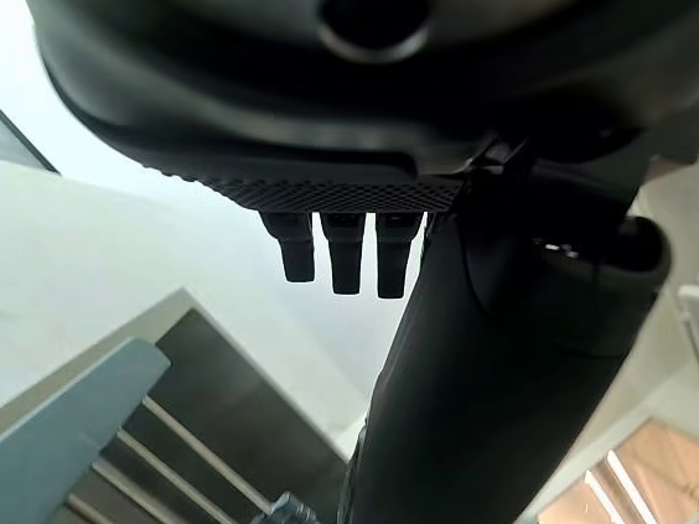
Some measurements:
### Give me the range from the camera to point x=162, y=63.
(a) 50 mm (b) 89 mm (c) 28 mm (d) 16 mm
(a) 50 mm

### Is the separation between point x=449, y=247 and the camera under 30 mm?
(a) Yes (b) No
(b) No

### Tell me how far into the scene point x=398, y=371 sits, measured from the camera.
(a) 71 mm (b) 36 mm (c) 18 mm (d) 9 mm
(a) 71 mm

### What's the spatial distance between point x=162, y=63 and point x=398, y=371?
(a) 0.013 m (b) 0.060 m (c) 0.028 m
(b) 0.060 m

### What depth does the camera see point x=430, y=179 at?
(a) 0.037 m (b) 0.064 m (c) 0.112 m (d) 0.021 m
(b) 0.064 m

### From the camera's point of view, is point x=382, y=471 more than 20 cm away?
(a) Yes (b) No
(b) No

